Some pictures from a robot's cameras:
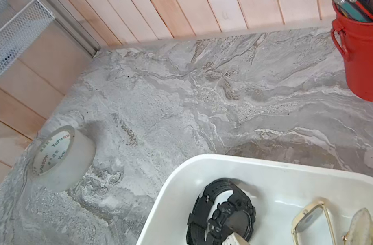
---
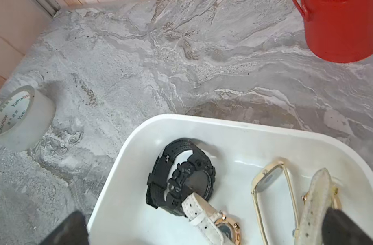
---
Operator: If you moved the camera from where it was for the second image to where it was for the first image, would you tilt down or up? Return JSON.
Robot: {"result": "up"}
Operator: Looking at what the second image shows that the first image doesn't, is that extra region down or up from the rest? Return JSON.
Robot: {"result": "down"}
